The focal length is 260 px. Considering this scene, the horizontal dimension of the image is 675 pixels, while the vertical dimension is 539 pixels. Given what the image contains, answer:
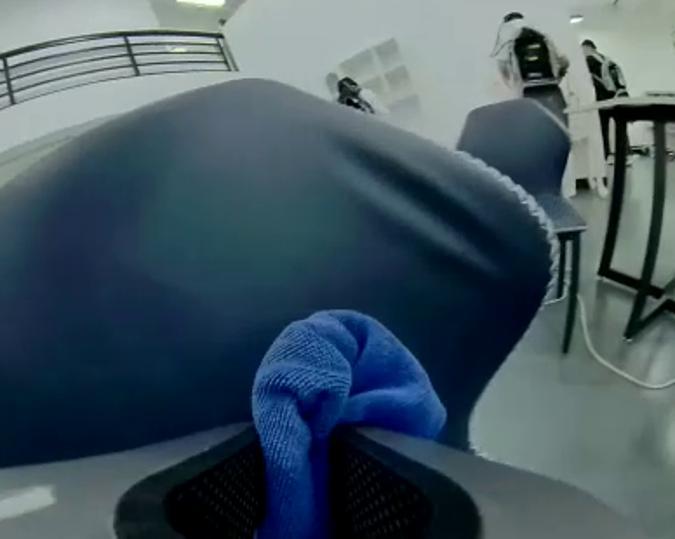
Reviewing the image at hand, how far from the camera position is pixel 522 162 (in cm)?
90.2

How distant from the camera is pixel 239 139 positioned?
0.518 feet

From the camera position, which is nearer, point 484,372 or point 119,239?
point 119,239

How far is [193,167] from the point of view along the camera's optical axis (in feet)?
0.48

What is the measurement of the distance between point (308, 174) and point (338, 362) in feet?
0.40

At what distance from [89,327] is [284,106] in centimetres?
19.1

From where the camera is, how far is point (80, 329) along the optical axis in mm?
110

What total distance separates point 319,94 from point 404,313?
11.640 feet

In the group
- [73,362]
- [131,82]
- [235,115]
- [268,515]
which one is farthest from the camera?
[131,82]

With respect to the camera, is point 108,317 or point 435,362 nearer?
point 108,317

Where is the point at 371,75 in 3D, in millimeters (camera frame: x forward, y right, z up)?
(2587, 405, 2100)

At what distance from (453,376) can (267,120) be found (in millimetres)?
227

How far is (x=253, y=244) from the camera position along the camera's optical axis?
0.492ft

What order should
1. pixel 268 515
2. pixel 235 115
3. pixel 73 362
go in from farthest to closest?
pixel 235 115 → pixel 73 362 → pixel 268 515

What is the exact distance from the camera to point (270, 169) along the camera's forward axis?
0.523 ft

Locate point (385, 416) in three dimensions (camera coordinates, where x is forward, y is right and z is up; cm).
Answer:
(9.1, 1.9, -5.5)

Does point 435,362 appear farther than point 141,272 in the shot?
Yes

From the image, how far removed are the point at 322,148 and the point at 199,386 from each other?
16.6cm

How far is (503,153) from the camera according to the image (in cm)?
93.1

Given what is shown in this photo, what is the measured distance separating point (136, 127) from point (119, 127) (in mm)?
13

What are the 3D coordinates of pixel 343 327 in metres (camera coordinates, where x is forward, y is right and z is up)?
(0.096, 0.002, -0.021)

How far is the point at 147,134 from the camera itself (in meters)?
0.14

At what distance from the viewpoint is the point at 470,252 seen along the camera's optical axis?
6.57 inches
